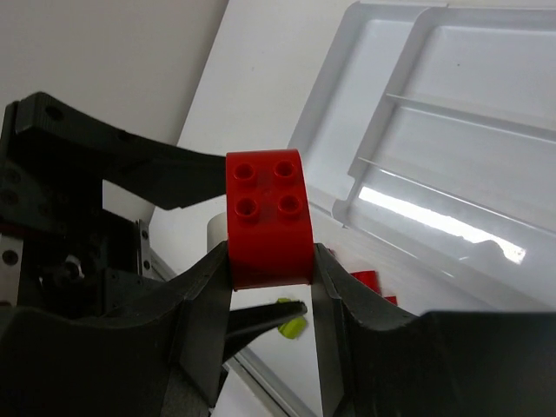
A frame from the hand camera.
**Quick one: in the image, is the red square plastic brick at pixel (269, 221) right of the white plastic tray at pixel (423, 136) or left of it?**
left

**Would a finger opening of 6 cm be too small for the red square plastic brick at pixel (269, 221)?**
no

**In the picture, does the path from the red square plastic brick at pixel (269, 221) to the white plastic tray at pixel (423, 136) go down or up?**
up

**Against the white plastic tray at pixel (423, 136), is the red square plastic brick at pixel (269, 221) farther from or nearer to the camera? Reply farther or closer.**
closer

